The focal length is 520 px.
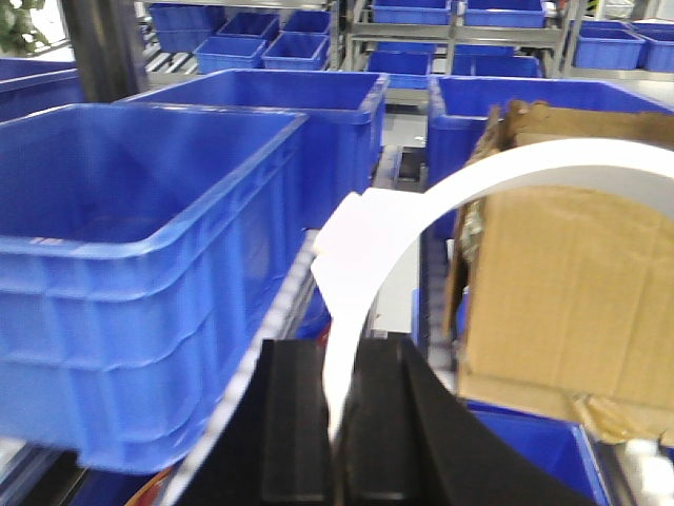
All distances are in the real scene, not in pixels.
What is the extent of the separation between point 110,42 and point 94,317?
737 mm

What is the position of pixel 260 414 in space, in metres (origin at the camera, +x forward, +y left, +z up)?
(0.088, 0.013, -0.030)

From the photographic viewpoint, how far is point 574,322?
36.5 centimetres

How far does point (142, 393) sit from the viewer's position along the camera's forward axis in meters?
0.325

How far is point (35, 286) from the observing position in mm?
294

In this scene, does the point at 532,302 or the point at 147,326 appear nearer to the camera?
the point at 147,326

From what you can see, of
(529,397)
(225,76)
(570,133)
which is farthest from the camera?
(225,76)

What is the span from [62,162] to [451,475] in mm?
682

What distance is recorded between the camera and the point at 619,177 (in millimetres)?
107

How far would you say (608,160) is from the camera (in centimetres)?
10.0

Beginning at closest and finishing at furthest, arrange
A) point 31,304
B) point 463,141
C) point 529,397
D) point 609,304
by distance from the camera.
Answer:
point 31,304
point 609,304
point 529,397
point 463,141

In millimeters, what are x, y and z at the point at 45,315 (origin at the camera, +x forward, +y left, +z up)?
(302, 167, -46)

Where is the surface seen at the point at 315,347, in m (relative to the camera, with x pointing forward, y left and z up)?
(0.107, 0.005, -0.023)

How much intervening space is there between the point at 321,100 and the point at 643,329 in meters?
0.792

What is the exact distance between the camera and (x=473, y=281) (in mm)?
380

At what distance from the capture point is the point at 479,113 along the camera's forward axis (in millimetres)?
1008

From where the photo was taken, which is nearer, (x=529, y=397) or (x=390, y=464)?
(x=390, y=464)

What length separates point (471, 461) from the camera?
0.241 feet

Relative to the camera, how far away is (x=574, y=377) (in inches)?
14.98

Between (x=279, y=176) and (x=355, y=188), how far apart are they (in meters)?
0.185

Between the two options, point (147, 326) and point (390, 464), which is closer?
point (390, 464)

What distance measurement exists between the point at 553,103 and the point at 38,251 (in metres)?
0.928

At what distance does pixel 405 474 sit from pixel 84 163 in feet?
2.276
